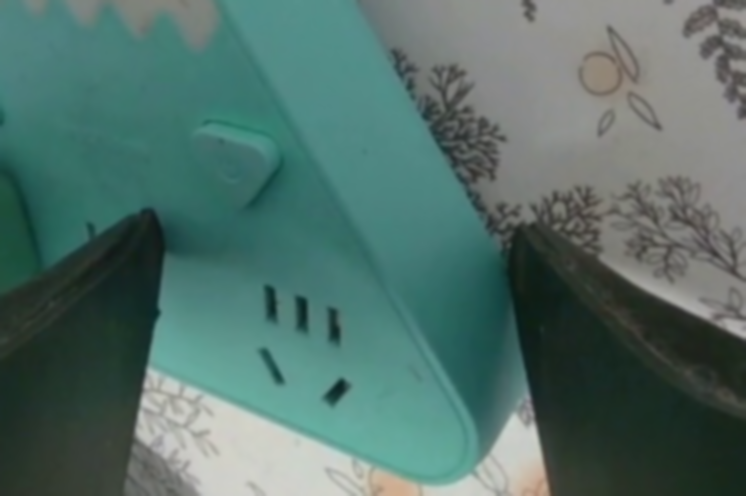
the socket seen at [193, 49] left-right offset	left 0.021 m
